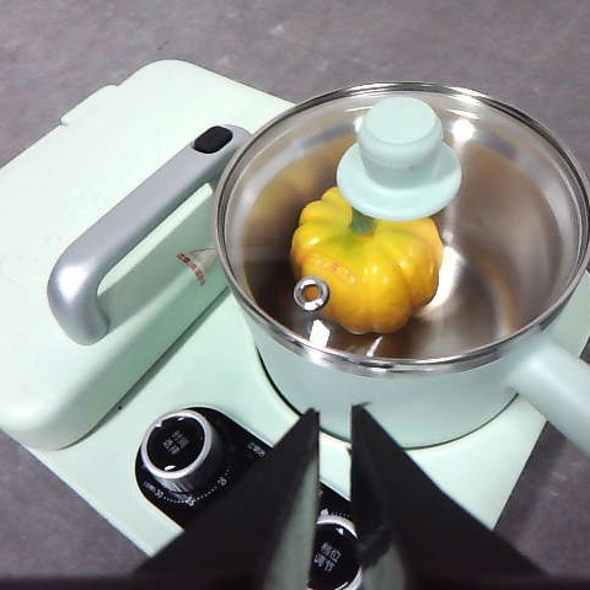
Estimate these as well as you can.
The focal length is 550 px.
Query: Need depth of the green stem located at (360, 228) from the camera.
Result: approx. 10.8 inches
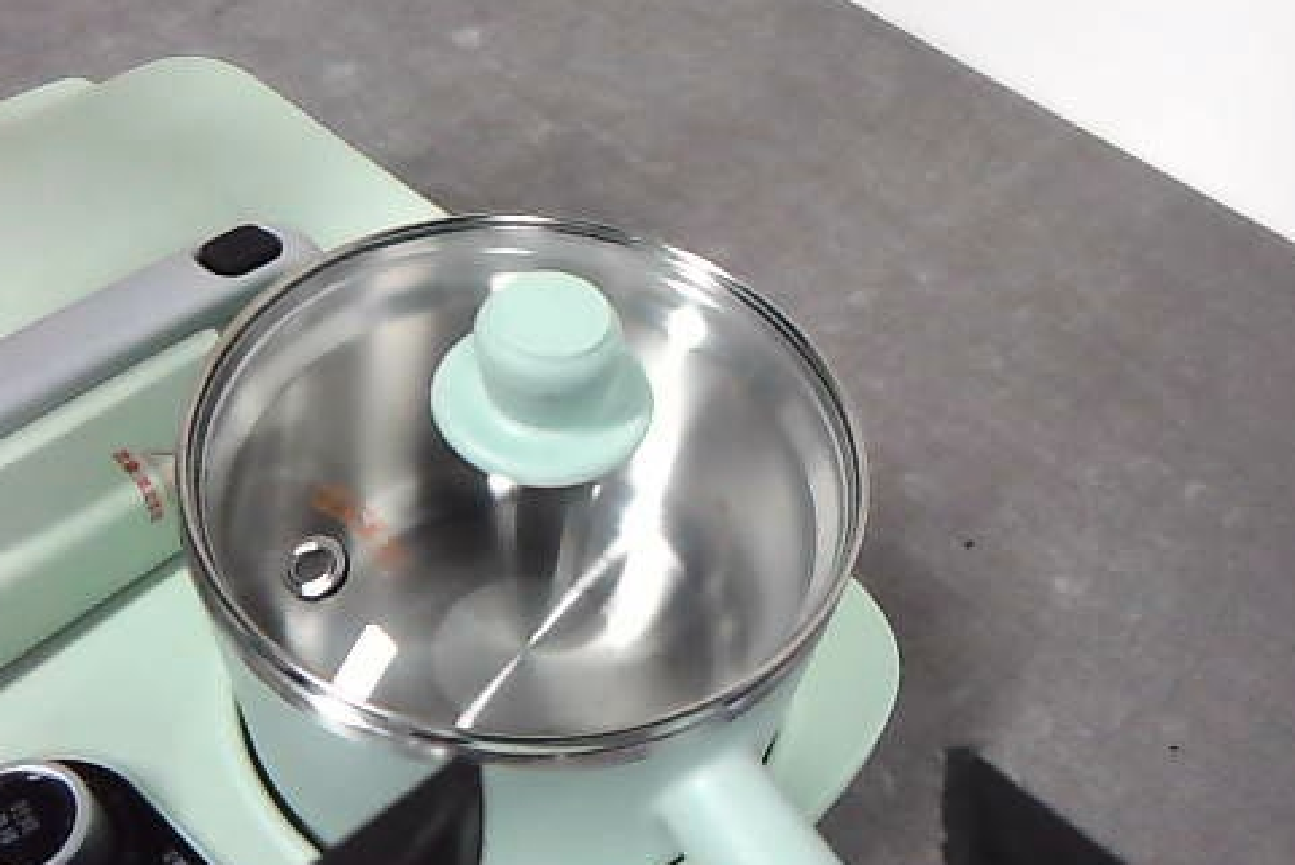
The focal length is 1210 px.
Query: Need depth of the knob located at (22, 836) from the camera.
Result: approx. 11.0 inches
